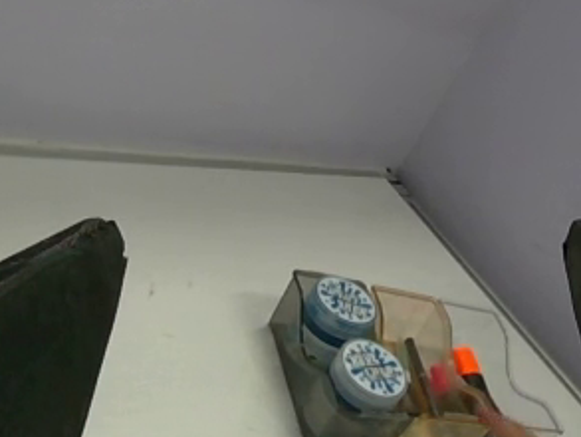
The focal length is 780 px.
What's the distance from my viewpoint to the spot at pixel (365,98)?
42.0 in
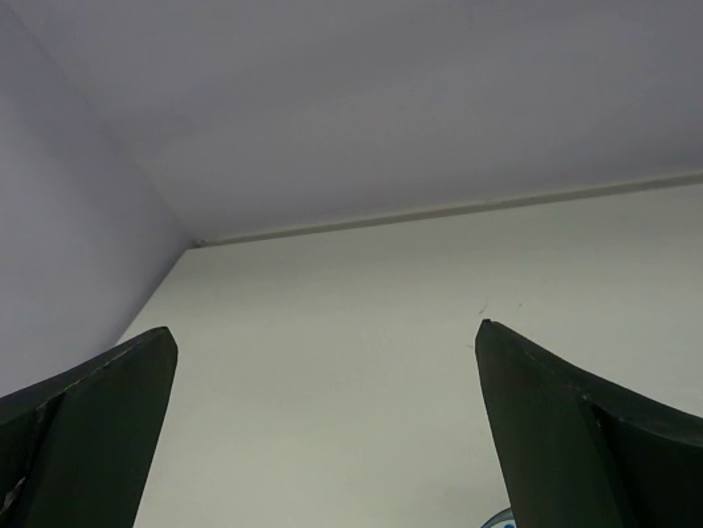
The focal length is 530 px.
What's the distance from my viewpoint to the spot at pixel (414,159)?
30.7 in
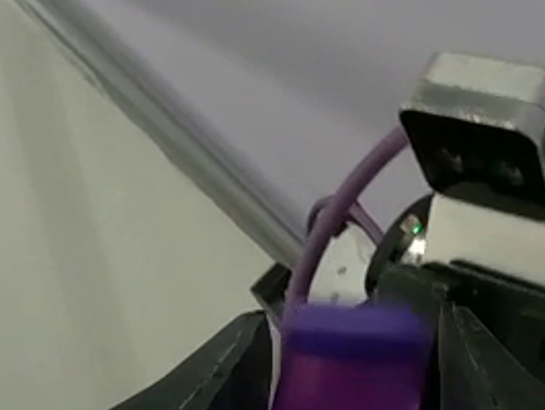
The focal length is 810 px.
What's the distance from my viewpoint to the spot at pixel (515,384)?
3.9 in
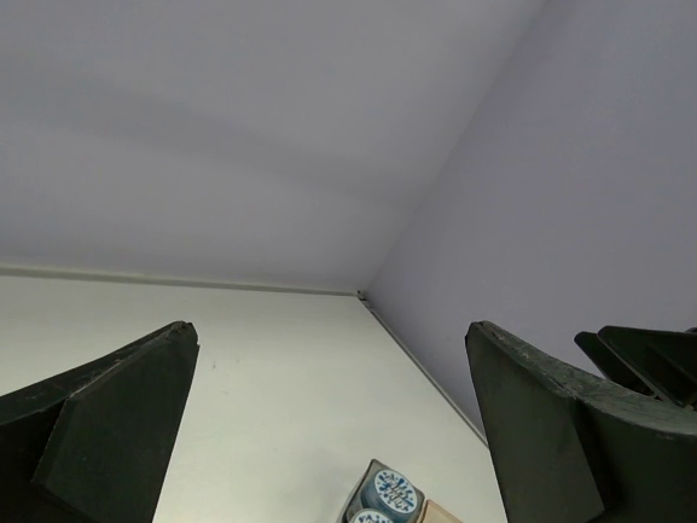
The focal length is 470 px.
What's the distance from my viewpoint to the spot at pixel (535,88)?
34.1 in
